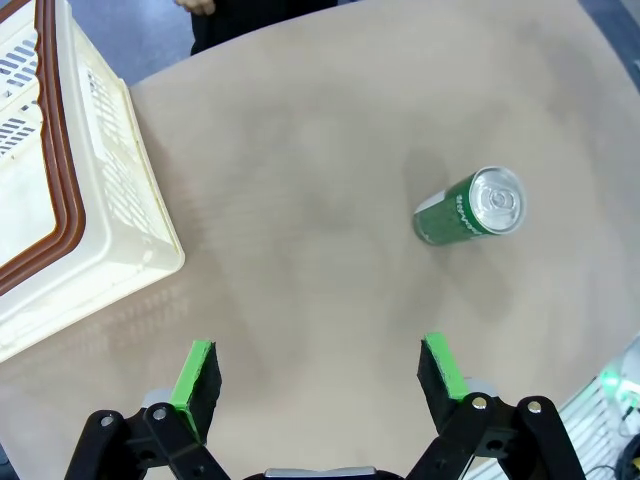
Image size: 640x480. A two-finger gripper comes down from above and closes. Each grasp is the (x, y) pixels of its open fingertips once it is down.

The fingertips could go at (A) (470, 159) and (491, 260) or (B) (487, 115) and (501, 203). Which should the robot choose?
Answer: A

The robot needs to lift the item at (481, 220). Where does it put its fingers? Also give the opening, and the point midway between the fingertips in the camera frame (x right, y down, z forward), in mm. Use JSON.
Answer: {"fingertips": [[462, 167], [498, 249]], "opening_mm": 74, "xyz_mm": [134, -32, 276]}

